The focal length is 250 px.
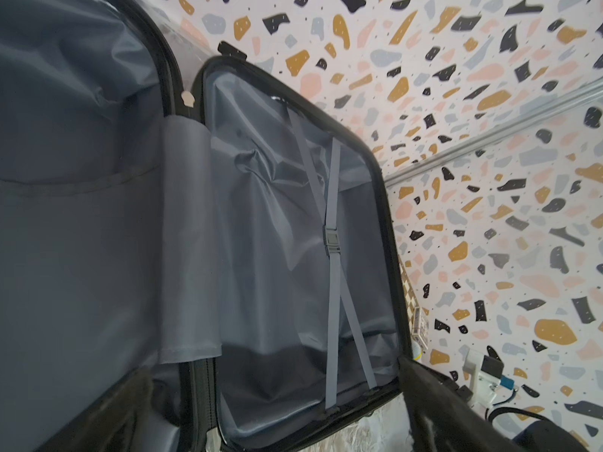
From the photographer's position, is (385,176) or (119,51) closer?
(119,51)

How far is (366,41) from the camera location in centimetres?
48.9

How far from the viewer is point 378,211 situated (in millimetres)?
524

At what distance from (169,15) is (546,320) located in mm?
970

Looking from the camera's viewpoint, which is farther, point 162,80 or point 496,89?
point 496,89

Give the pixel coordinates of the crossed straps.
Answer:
[332, 292]

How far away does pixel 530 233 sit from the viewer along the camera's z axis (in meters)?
0.694

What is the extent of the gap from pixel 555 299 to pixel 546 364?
5.48 inches

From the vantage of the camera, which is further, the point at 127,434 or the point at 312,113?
the point at 312,113

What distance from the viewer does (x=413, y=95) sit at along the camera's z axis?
0.624 meters

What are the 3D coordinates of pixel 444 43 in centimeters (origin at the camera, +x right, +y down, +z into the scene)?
(26.4, -31.9, 51.5)

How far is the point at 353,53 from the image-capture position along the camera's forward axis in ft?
1.667

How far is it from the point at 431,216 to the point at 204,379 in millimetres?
830

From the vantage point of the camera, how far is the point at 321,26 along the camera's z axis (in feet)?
1.495

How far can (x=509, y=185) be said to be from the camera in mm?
739

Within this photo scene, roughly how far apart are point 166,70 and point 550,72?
0.768 metres

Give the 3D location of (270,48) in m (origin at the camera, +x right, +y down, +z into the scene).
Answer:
(-0.061, -0.307, 0.476)

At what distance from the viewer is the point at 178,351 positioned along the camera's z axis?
0.617ft
